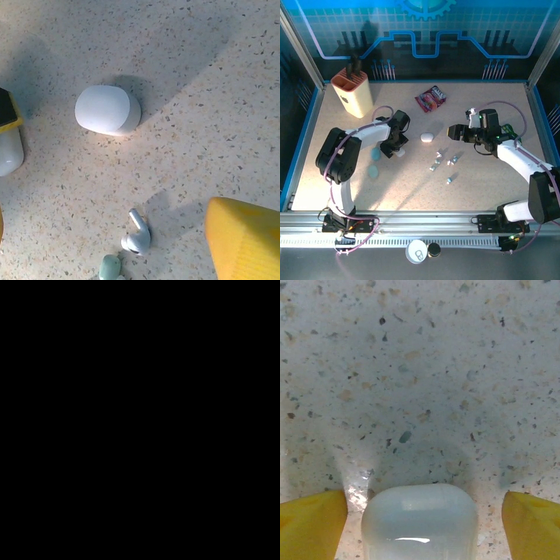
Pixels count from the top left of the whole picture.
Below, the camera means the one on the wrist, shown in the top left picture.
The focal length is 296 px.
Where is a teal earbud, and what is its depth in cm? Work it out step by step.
Pixel: (109, 267)
Endpoints: (99, 267), (120, 267)
Apparent size = 120 - 99 = 21 px
Physical size ~ 1.6 cm
Distance = focal length * physical size / apparent size = 296 * 1.6 / 21 = 22.6 cm
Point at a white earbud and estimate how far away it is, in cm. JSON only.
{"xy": [135, 237], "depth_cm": 21.6}
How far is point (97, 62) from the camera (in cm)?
30.1
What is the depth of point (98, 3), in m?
0.323
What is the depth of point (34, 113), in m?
0.341
